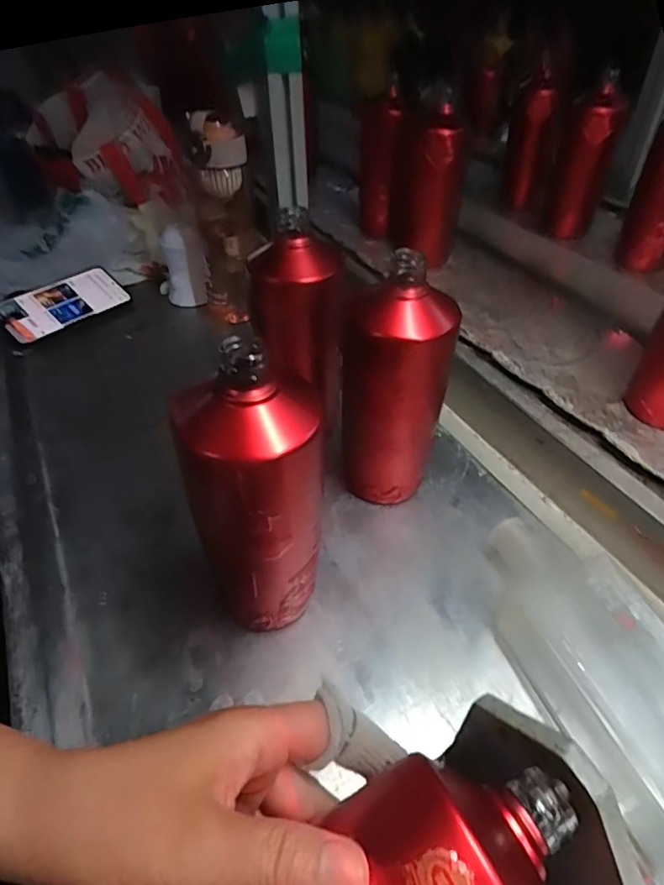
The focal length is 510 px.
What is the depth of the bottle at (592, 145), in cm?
85.5
